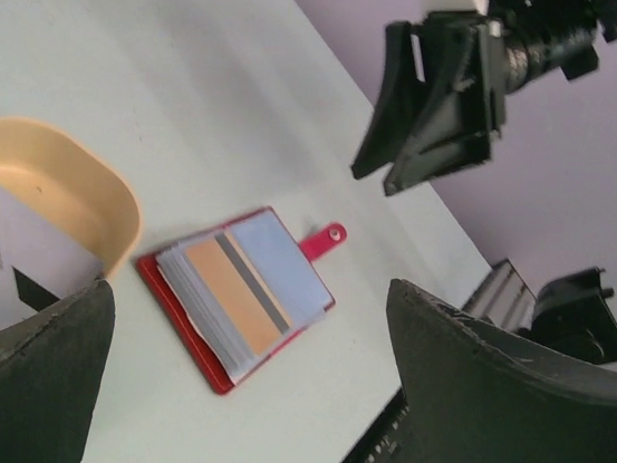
What depth does the camera see the surface at (x=348, y=422) at (cm)? 36.4
hey which is further back, the surface at (x=311, y=232) or the surface at (x=576, y=155) surface at (x=576, y=155)
What's nearer the camera in this picture, the surface at (x=196, y=96) or the surface at (x=490, y=290)? surface at (x=196, y=96)
Quick one: depth of the surface at (x=205, y=111) (cm)? 44.9
Is the gap between the camera and the surface at (x=60, y=262) smaller than 34 cm? Yes.
Distance of the surface at (x=576, y=155) relative to the surface at (x=205, y=111) (cm)? 53.7
